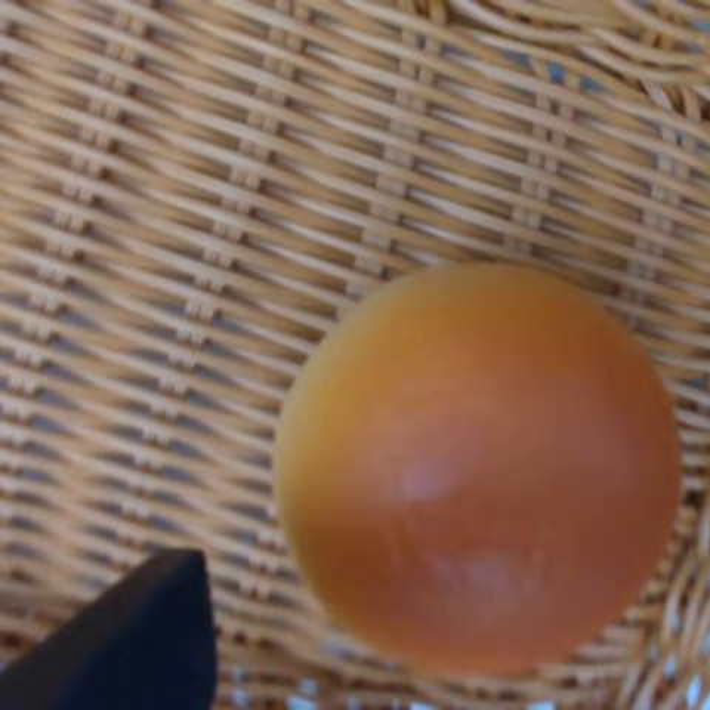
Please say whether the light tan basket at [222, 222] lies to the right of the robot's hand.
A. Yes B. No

B

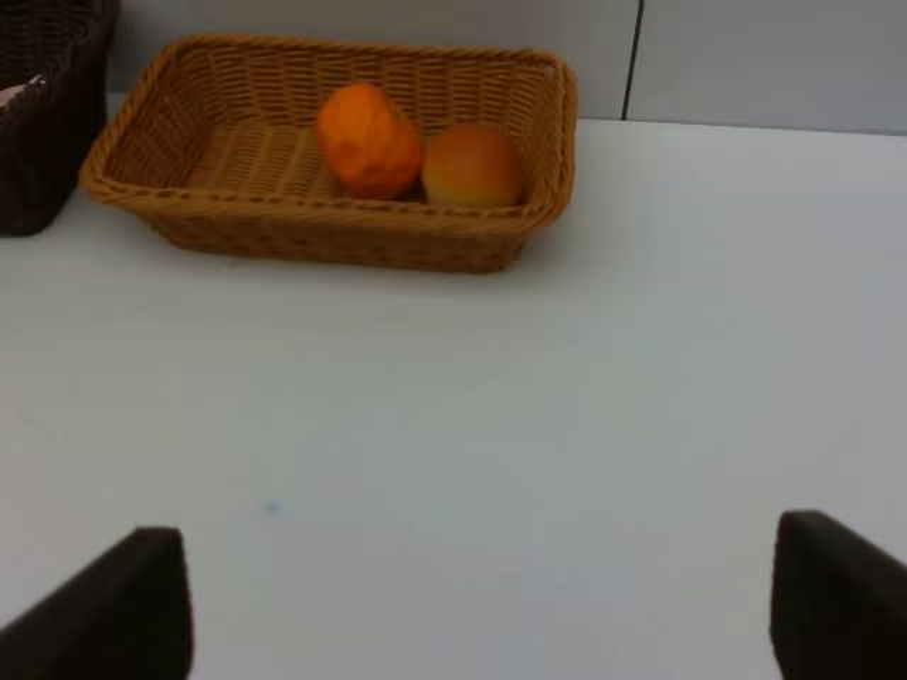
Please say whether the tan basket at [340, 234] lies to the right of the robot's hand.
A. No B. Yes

A

